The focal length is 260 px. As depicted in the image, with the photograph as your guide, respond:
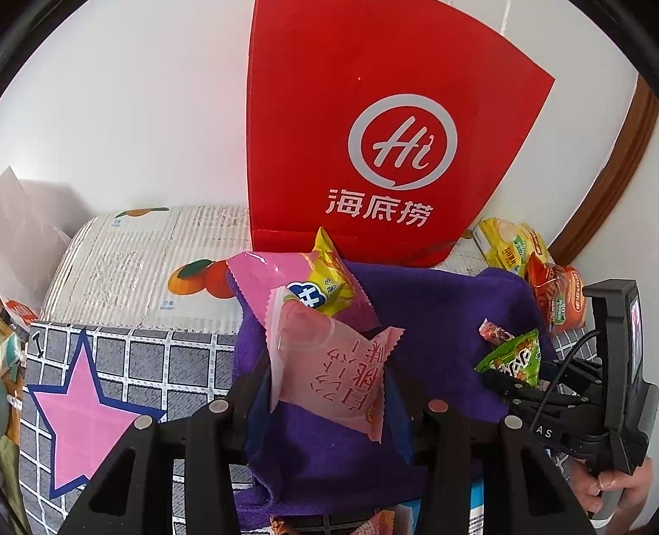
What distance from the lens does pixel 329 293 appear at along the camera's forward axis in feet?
0.605

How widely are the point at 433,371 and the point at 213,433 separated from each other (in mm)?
222

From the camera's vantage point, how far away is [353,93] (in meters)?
0.142

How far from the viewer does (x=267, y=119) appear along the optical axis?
0.153 meters

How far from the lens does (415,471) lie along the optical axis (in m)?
0.158

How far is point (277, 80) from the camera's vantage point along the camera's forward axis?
0.429ft

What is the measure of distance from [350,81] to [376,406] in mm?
179

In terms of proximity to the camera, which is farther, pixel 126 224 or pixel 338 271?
pixel 126 224

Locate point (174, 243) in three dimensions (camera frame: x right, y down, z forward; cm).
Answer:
(-18.2, -3.1, 27.2)

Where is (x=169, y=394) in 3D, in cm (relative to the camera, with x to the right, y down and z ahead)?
(-13.2, 10.2, 16.8)

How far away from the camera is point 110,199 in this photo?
273 millimetres

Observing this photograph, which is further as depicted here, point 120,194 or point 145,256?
point 120,194

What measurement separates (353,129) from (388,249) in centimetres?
13.6

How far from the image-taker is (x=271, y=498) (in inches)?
4.19

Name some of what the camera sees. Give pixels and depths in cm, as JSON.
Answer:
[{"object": "purple cloth", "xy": [439, 317], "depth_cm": 26.4}, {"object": "pink-and-yellow packet", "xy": [319, 279], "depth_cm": 18.3}, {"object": "red bag", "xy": [375, 121], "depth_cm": 15.8}, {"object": "pale pink packet", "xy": [332, 373], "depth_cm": 9.7}]

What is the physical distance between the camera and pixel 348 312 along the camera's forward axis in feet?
0.688

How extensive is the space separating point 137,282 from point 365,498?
0.959ft
